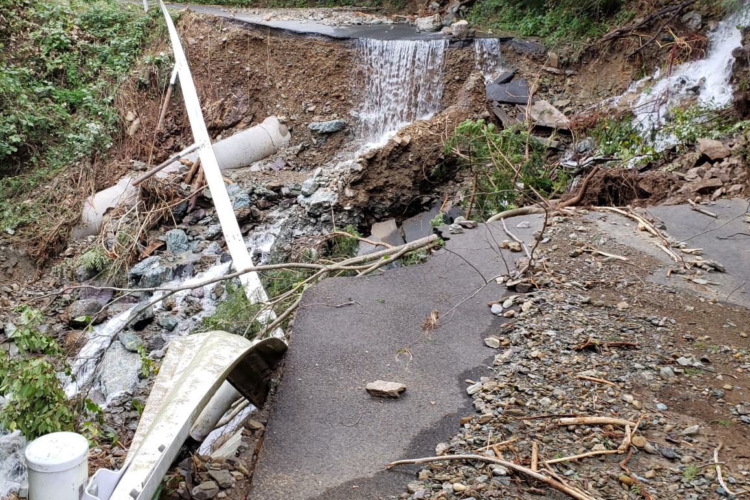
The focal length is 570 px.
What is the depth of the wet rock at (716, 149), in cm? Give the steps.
Endpoints: (697, 148), (730, 151)
True size ≈ 36.6 cm
Size in pixels = √((730 − 697)² + (151 − 148)²) = 33 px
Distance = focal length × true size / size in pixels = 570 × 36.6 / 33 = 632.2 cm
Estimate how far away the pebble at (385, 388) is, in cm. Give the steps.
Endpoints: (365, 385), (405, 390)
True size ≈ 21.3 cm
Size in pixels = √((405 − 365)² + (390 − 385)²) = 40 px
Distance = focal length × true size / size in pixels = 570 × 21.3 / 40 = 303.5 cm
